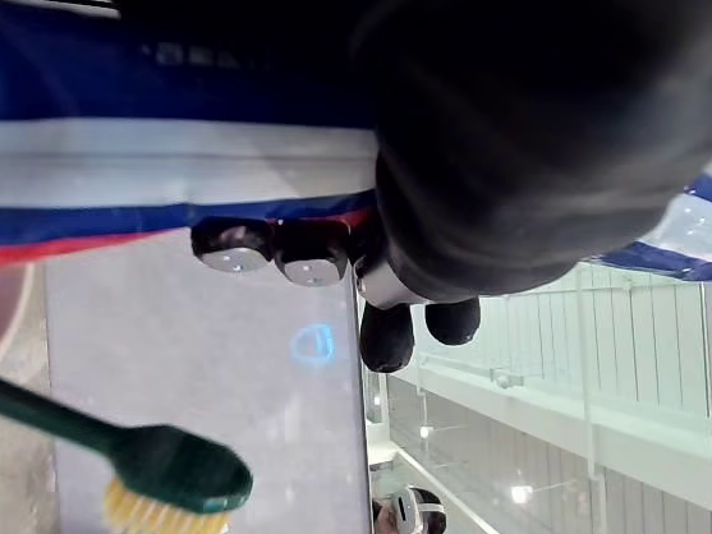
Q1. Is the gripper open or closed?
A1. Can't tell from this view

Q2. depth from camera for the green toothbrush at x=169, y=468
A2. About 6.2 centimetres.

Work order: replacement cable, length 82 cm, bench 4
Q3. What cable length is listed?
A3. 82 cm

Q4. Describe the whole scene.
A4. A dark robot gripper hangs in front of a shiny blue, white and red striped wrapper, over a smooth grey surface. A green-handled brush with yellow bristles is at the lower left, and a blue glowing mark shows on the grey surface. A pale, brightly lit room with lamps is in the background, with someone wearing a headset at the bottom edge.

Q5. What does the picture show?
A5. It shows a close view of a dark gripper near a striped shiny wrapper and a green brush, with a pale room behind.

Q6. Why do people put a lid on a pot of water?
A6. A lid traps heat so the water boils faster.

